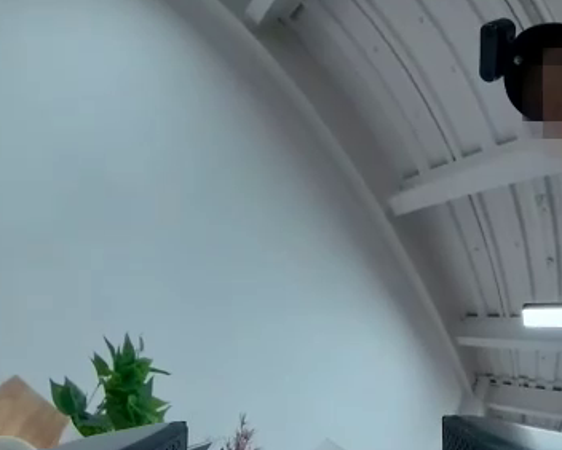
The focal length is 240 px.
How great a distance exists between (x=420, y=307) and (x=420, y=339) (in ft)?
0.94

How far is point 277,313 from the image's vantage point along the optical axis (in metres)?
1.22

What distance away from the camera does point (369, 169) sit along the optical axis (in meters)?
1.69

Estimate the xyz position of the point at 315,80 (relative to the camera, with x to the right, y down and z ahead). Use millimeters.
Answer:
(215, -1034, 1682)

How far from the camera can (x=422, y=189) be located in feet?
4.82

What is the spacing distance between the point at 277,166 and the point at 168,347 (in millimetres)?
1136

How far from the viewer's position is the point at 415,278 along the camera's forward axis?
1.70 metres

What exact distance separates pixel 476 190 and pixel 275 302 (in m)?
1.37

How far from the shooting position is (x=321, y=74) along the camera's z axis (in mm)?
1740

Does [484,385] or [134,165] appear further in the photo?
[484,385]

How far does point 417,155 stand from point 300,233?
1063 mm

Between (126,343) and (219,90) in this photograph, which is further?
(219,90)

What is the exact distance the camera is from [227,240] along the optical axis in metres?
1.22

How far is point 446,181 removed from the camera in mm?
1336

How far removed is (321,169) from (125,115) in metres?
1.18

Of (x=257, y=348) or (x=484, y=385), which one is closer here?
(x=257, y=348)

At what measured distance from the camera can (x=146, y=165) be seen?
1.15m

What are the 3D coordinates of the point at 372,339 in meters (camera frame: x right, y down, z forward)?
(0.635, 0.771, 1.450)

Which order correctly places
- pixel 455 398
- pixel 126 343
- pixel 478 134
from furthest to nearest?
1. pixel 455 398
2. pixel 478 134
3. pixel 126 343

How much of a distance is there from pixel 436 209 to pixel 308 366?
59.77 inches

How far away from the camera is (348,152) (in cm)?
163.0

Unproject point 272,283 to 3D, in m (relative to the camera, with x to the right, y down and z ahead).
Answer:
(-0.050, 0.305, 1.258)

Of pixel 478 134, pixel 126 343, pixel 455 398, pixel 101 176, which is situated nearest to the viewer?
pixel 126 343
